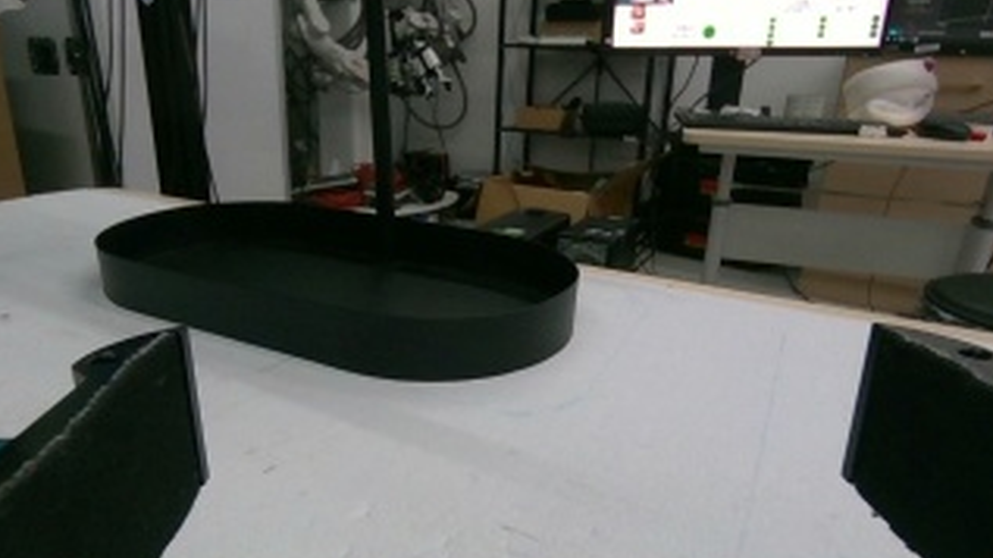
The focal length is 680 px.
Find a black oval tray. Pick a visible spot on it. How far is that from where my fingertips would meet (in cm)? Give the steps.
Where the fingertips would meet: at (505, 364), depth ≈ 11.2 cm
Black oval tray: at (399, 318), depth ≈ 29.1 cm
Ahead = object depth - fingertip depth = 29.1 - 11.2 = 17.9 cm
Right of the fingertips ≈ -3.1 cm
Down from the fingertips ≈ -0.9 cm
Straight-line distance = √(ahead² + right² + down²) = √(17.9² + (-3.1)² + (-0.9)²) = 18.2 cm
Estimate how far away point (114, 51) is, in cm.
147.1
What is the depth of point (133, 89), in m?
1.494
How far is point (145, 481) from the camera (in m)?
0.073
